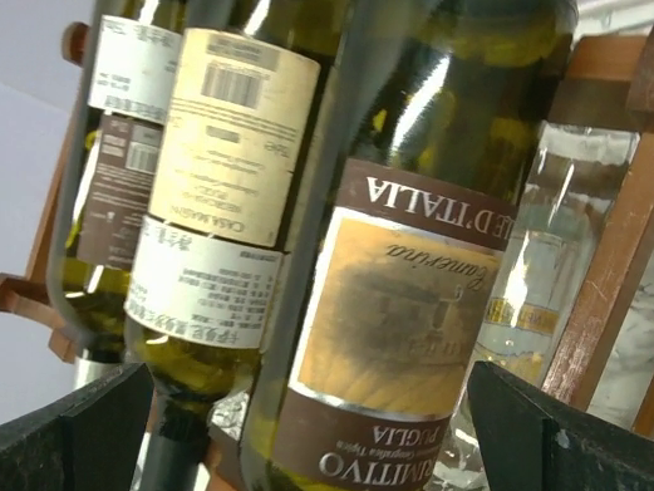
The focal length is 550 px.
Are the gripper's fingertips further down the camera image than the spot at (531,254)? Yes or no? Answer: Yes.
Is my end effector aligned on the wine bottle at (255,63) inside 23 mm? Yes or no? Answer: No.
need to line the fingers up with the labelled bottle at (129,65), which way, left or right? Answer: Left.
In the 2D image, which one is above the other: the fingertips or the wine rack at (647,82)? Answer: The wine rack at (647,82).
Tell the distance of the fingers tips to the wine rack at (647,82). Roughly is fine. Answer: Approx. 125 mm.
